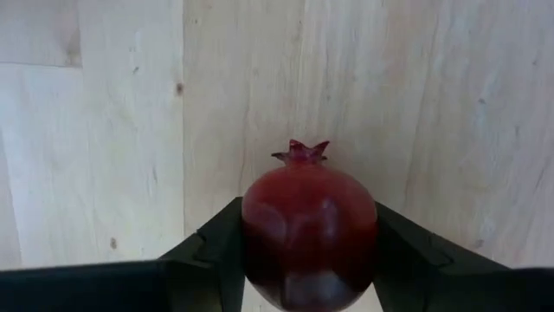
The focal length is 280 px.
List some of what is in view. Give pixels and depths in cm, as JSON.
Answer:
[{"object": "glossy dark red pomegranate", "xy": [309, 227], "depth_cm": 7.4}]

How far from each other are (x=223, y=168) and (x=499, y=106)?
105mm

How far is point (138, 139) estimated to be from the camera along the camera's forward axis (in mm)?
121

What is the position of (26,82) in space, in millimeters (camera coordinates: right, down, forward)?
(-113, -34, 123)

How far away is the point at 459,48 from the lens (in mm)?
95

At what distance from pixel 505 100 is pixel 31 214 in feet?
0.700

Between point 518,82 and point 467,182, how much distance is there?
1.49 inches

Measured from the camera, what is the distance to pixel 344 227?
0.245ft

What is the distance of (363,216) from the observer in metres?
0.078

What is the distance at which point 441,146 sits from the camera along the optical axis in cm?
10.3

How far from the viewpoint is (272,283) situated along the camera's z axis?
78mm

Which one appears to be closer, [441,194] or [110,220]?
[441,194]

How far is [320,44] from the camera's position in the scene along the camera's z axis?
0.102 m

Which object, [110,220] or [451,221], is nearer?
[451,221]

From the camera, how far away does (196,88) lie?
112 millimetres

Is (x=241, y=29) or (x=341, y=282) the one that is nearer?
(x=341, y=282)

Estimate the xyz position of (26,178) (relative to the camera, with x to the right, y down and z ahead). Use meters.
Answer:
(-0.123, 0.009, 0.135)

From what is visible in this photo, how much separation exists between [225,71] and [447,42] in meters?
0.080
